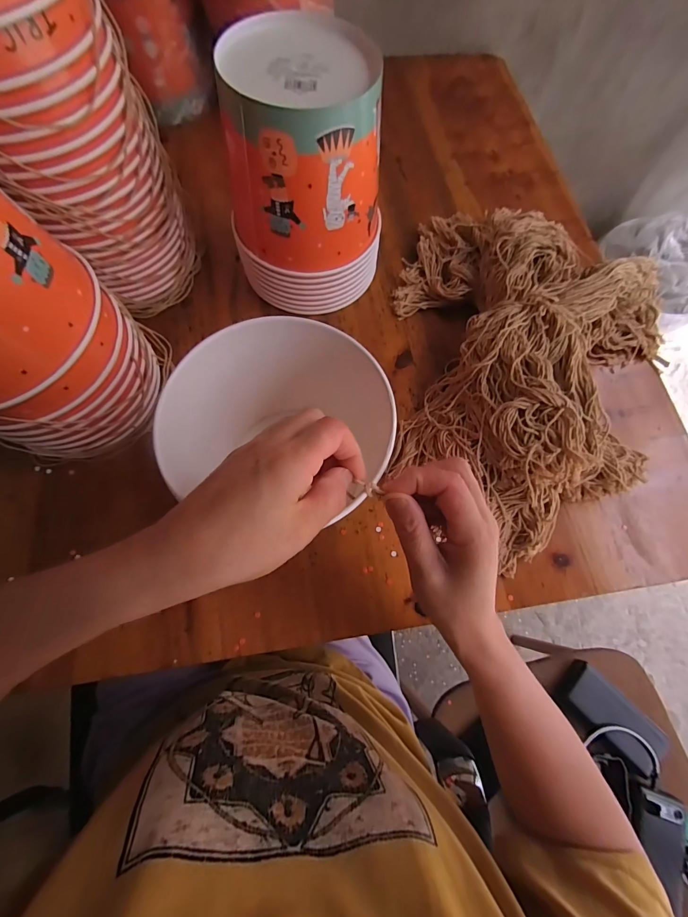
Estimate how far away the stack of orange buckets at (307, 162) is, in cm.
36.8
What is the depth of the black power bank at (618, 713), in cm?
56.3
